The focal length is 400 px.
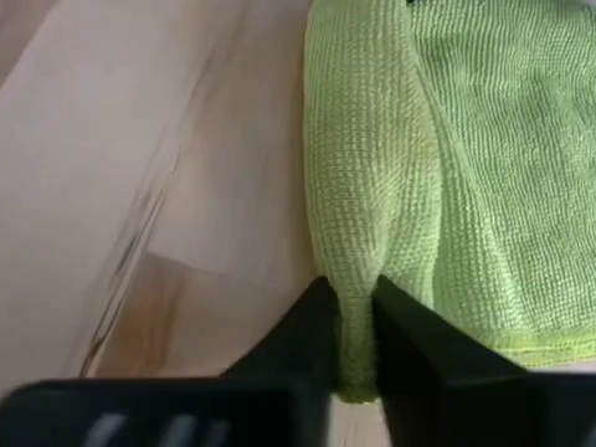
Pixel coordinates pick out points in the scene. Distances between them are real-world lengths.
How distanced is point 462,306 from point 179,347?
83 millimetres

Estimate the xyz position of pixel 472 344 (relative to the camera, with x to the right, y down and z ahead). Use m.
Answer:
(0.029, 0.020, 0.067)

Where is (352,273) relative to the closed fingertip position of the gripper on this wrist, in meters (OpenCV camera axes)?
(0.000, -0.006, -0.008)

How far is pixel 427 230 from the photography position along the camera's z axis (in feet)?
0.379

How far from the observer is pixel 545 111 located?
0.513ft

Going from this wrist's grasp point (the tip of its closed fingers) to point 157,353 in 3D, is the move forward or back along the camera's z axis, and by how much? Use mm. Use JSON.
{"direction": "back", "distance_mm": 21}

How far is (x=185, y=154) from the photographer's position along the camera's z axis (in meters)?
0.099

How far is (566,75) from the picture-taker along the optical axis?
165 millimetres

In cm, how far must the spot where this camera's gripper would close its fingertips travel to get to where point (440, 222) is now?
3.8

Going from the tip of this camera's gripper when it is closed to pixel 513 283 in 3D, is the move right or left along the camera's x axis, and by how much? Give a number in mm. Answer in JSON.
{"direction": "right", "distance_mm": 59}

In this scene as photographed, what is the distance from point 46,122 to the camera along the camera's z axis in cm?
8.9

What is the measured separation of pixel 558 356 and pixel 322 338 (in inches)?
4.24

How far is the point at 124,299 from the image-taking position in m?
0.087

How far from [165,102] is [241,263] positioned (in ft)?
0.142

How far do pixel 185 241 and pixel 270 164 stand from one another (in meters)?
0.030

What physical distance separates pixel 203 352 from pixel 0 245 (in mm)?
46

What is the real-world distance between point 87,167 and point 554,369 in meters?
0.152

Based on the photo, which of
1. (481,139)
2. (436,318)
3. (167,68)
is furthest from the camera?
(481,139)

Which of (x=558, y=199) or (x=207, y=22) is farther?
(x=558, y=199)

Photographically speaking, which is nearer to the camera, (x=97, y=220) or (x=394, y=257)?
(x=97, y=220)

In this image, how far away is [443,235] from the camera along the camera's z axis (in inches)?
4.90

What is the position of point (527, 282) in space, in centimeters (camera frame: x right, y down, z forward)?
(7.9, 2.0, 13.6)

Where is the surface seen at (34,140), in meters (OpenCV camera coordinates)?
(-0.056, -0.018, 0.087)

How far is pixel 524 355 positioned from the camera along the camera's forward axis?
0.416 ft

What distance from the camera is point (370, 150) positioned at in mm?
112

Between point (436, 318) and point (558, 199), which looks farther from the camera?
point (558, 199)

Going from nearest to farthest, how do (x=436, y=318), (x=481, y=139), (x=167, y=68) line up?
(x=436, y=318)
(x=167, y=68)
(x=481, y=139)
